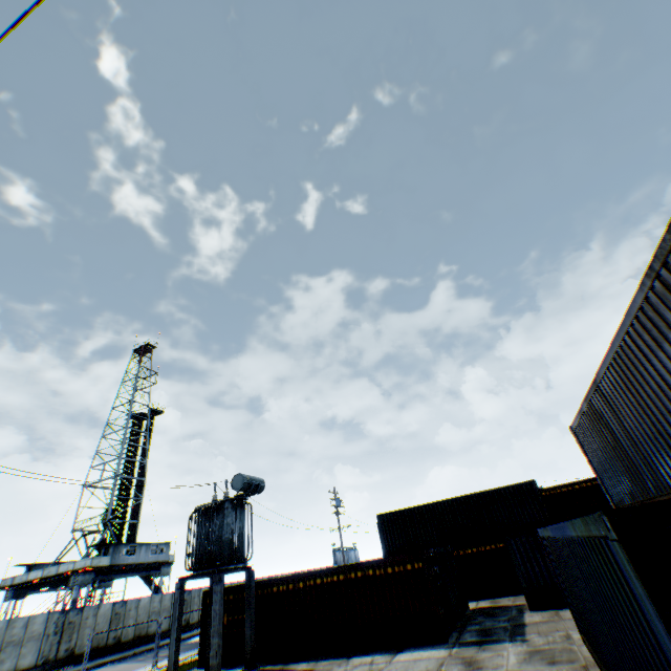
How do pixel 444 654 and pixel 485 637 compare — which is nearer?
pixel 444 654

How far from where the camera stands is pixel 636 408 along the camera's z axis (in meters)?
7.14

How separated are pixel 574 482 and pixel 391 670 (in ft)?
87.0

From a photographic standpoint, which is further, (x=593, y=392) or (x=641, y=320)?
(x=593, y=392)

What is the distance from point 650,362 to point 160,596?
41456 millimetres

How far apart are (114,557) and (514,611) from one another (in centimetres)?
3510

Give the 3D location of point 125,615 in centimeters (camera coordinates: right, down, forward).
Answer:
(-1776, 2369, 2834)

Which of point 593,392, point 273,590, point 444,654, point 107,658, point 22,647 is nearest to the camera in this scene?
point 593,392

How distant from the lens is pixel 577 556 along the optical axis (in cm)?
503

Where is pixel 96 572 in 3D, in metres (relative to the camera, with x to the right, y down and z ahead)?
(-22.74, 22.64, 31.98)

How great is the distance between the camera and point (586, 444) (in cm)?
1152

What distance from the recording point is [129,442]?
42406 millimetres

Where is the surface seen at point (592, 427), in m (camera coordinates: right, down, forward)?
(7.92, 2.82, 10.33)

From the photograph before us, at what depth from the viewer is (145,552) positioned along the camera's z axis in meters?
35.2

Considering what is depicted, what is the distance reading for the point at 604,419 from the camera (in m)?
9.14

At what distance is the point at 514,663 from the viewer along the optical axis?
9523 mm

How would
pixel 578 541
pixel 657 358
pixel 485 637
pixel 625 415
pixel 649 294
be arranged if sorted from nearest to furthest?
pixel 578 541, pixel 649 294, pixel 657 358, pixel 625 415, pixel 485 637

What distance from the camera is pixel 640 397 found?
686 centimetres

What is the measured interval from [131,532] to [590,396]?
48606 mm

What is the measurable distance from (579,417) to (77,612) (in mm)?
36245

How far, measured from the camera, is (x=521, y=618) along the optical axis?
14.5 m

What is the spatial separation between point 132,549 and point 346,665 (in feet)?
105

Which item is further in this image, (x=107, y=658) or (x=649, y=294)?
(x=107, y=658)
